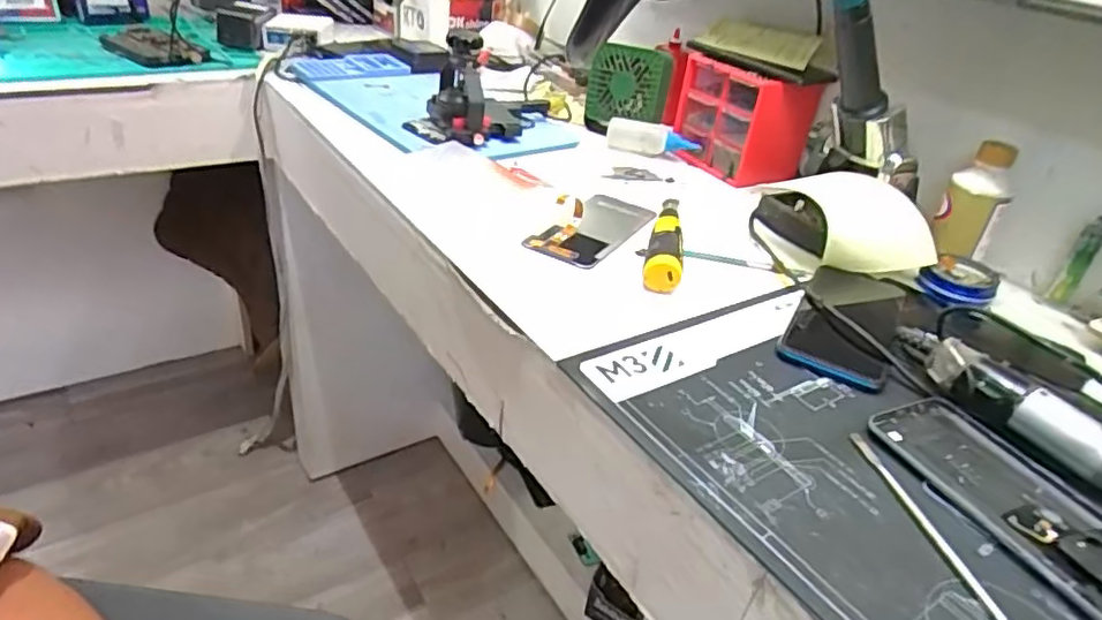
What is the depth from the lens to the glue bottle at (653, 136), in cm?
83.1
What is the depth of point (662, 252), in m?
0.602
